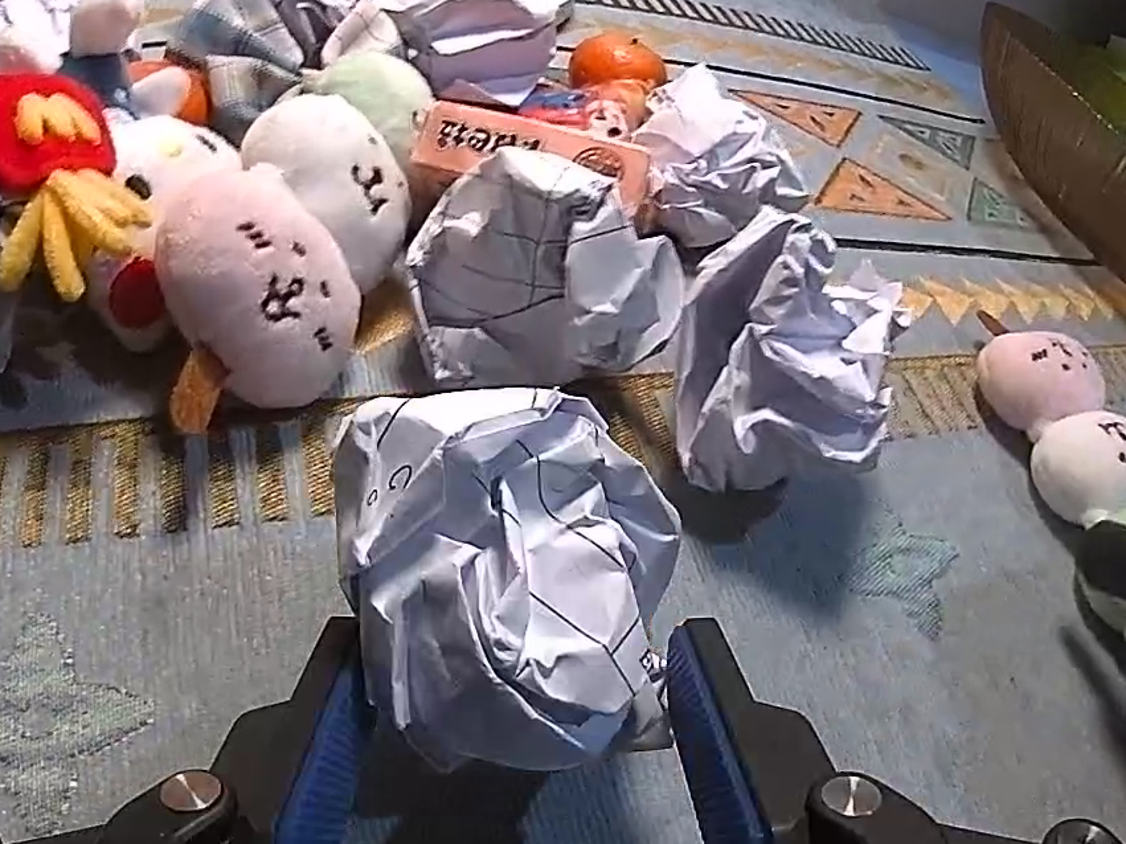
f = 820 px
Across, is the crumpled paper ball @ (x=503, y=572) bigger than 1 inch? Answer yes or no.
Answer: yes
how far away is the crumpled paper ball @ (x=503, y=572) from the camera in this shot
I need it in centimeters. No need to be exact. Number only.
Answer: 10
